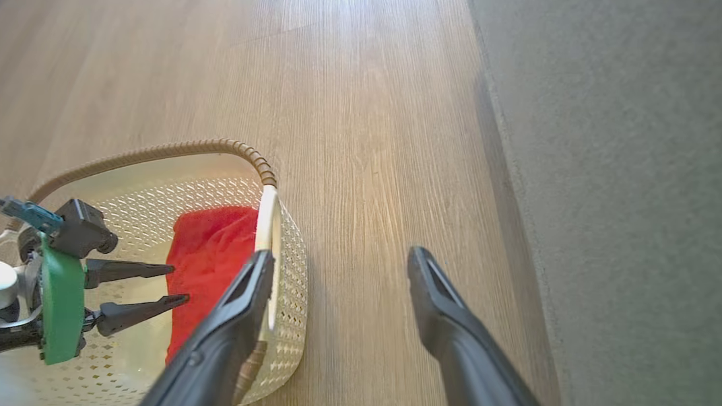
pixel (0, 388) observed depth: 257 millimetres.
depth of the basket at (203, 147): 293 millimetres.
Distance (the red cloth at (209, 259), pixel (42, 33)): 958 millimetres.
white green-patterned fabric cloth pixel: Not visible.
